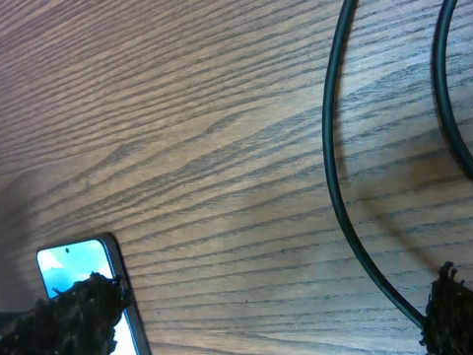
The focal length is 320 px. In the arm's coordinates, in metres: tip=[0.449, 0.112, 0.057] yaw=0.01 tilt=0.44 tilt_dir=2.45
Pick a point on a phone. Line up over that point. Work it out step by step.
Phone: pixel (68, 261)
Where the gripper would land: (322, 229)
Gap right in the image ≈ -0.171 m
Gap up in the image ≈ -0.041 m
Image right, in the arm's axes = (cos(yaw), sin(yaw)) = (cos(0.01), sin(0.01)) = (1.000, 0.010)
Image up, in the arm's axes = (-sin(yaw), cos(yaw)) = (-0.010, 1.000)
Move = gap right * image right + gap up * image up = -0.171 * (1.000, 0.010) + (-0.041) * (-0.010, 1.000) = (-0.171, -0.043) m
Goal = tip + move = (0.449, 0.112) + (-0.171, -0.043) = (0.278, 0.069) m
Distance to move = sqrt((-0.171)^2 + (-0.043)^2) = 0.176 m
Lined up already (within 0.02 m)? 0.176 >= 0.02, so no
